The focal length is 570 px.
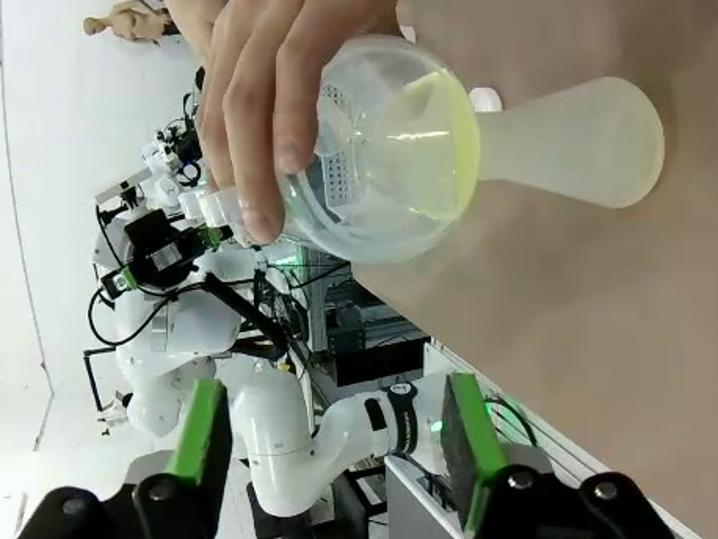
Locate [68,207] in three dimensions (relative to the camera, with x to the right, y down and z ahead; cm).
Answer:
(-224.0, -47.2, 399.9)

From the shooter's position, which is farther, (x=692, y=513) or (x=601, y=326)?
(x=601, y=326)

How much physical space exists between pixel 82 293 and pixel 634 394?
4469mm

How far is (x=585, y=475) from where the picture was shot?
70.2 cm

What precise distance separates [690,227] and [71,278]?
4.508m

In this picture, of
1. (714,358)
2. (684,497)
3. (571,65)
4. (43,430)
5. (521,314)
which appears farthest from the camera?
(43,430)

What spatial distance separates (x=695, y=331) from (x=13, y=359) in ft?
15.740

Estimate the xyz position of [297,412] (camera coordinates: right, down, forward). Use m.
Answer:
(-0.094, 0.224, 0.869)

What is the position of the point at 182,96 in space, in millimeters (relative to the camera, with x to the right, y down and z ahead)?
(-1383, -1372, 4223)

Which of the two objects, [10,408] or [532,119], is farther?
[10,408]

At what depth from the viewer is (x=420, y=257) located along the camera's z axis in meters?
0.805

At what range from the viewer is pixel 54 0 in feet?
11.702

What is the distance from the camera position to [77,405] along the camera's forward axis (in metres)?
4.085

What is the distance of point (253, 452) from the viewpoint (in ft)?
2.825

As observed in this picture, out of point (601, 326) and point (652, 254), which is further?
point (601, 326)

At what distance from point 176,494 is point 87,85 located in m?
4.508

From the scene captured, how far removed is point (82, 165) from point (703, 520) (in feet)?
14.584

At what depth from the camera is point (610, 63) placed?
1.391 feet

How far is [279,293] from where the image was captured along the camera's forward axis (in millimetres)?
2062

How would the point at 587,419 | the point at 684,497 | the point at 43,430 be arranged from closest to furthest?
the point at 684,497, the point at 587,419, the point at 43,430

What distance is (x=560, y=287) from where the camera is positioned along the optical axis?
532mm

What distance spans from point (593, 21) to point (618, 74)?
55 millimetres

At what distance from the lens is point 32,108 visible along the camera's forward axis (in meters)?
3.701
